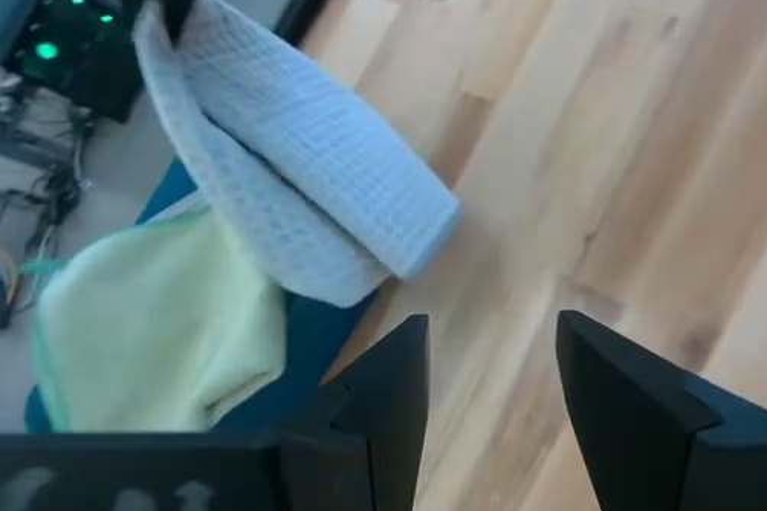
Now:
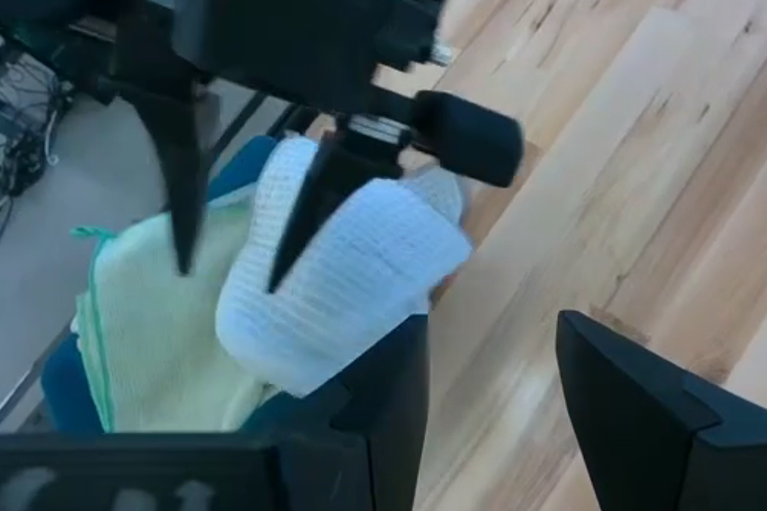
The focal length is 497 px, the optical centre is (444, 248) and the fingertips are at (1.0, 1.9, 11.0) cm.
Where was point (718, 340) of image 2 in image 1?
[704, 298]
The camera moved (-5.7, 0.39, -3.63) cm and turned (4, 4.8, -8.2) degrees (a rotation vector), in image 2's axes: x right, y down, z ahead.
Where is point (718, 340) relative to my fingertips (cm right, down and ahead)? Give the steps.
Same point in image 1: (704, 298)
Lens distortion: small
Without the rotation = (704, 298) rotated by (-4, -4.8, 8.2) degrees = (644, 364)
Disparity in x = 644 - 718 = -74 px
Pixels from centre = 644 - 444 = 200 px
Depth = (focal length * move right - pixels from centre * move ahead) / disparity = (497 * (-5.7) - 200 * (-3.63)) / (-74) = (-2832.9 - (-726)) / (-74) = -2106.9 / (-74) = 28.5 cm
Right of the camera = (x - centre x) * depth / focal length = (718 - 444) * 28.5 / 497 = 15.7 cm
Down from the camera = (y - centre y) * depth / focal length = (340 - 248) * 28.5 / 497 = 5.3 cm
From the fingertips = (right, down, depth) - fingertips = (15.7, 5.3, 28.5) - (1.0, 1.9, 11.0) = (14.7, 3.4, 17.5) cm
Between the fingers? no
